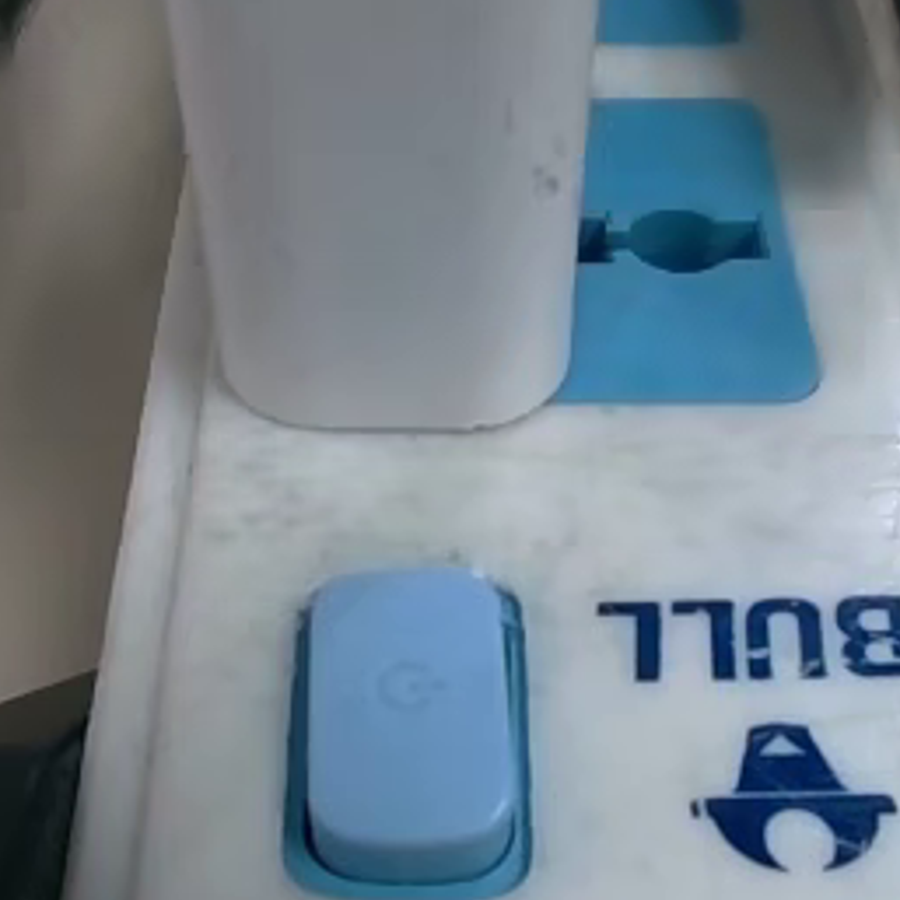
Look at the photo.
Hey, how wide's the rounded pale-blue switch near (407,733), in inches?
0.4 in.
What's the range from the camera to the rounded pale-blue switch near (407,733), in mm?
72 mm.
